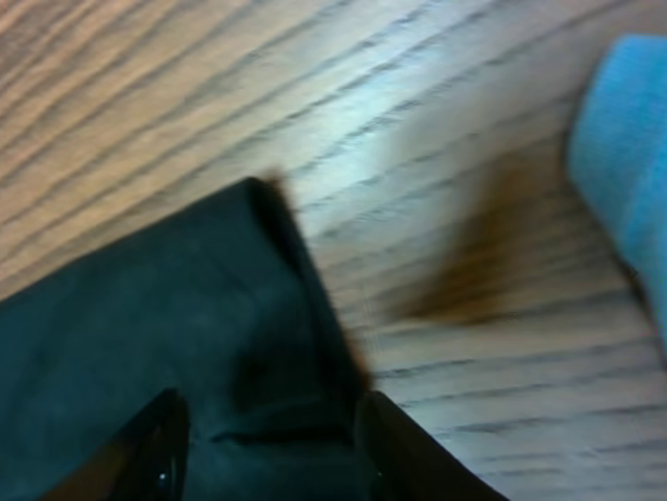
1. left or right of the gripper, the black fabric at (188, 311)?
I'm going with left.
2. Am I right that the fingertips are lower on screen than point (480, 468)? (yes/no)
No.
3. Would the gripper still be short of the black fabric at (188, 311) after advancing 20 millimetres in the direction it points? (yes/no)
yes
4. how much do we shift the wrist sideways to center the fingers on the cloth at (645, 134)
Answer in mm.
About 67 millimetres right, I think.
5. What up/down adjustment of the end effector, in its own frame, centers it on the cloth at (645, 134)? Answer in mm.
It's 57 millimetres up.
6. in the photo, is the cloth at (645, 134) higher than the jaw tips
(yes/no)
Yes.
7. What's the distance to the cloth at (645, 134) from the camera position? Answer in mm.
About 80 millimetres.
